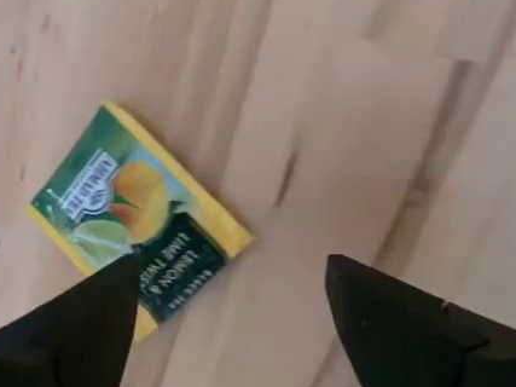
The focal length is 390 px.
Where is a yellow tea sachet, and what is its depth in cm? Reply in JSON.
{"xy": [120, 203], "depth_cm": 15.4}
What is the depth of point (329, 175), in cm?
13.2
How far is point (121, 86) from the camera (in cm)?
14.9
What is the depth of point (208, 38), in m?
0.136
